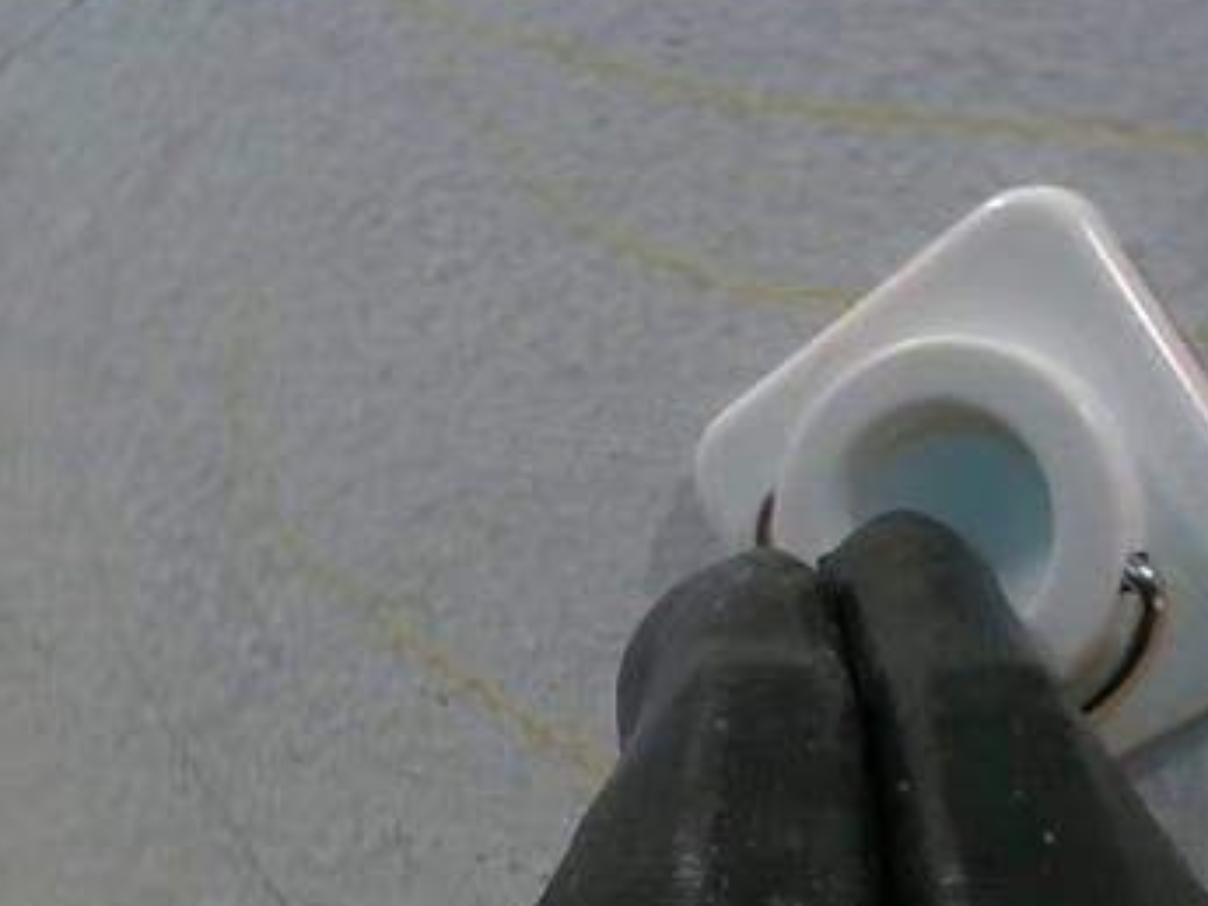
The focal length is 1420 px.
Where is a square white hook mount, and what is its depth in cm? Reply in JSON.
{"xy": [1013, 393], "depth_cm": 10.2}
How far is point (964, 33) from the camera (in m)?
0.112
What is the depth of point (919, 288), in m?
0.110
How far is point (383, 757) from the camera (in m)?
0.149
